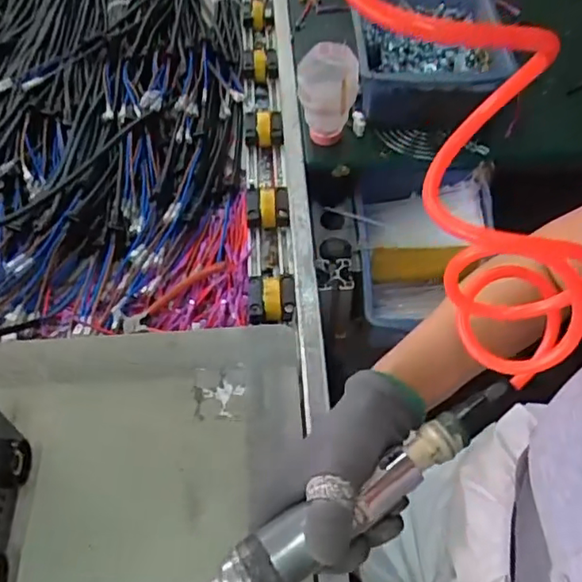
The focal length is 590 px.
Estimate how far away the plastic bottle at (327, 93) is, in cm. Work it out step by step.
Edge pixels: (326, 41), (326, 145)
True size ≈ 12.0 cm
Size in the image = 145 - 41 = 104 px
Depth = focal length * true size / size in the image = 590 * 12.0 / 104 = 68.1 cm
